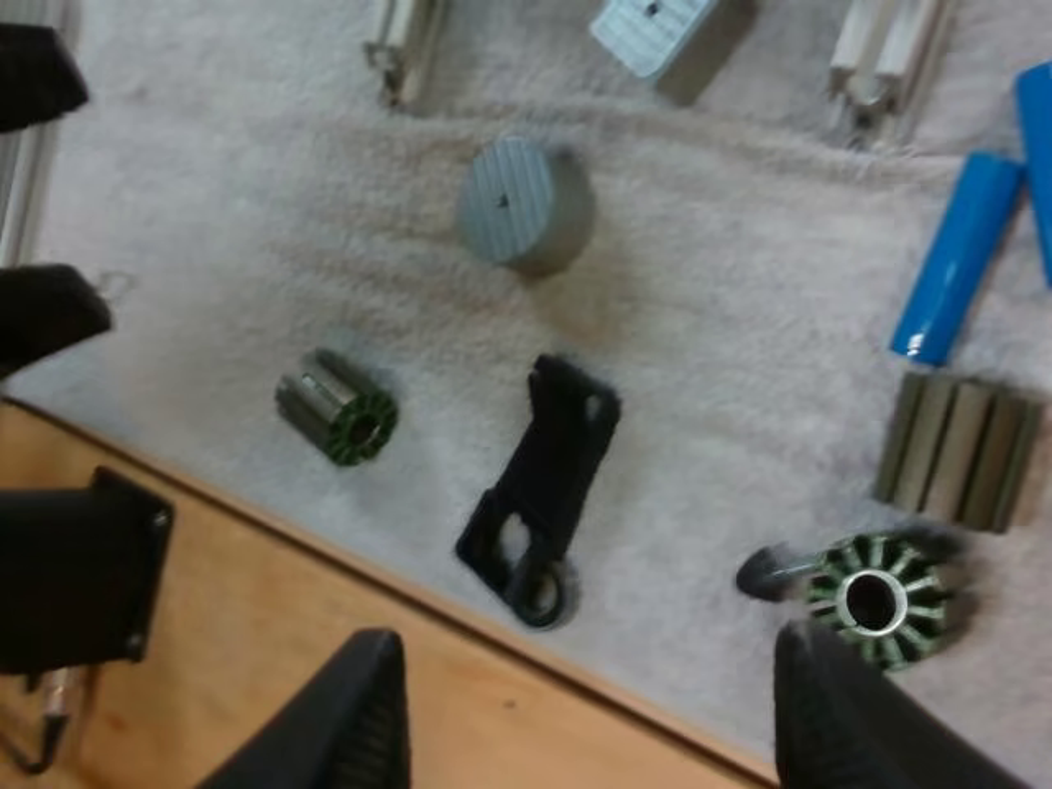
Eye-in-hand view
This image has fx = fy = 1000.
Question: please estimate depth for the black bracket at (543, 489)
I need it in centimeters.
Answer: 39.5 cm

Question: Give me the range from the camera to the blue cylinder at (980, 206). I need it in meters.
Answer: 0.303 m

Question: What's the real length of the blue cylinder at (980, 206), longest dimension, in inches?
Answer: 2.5 in

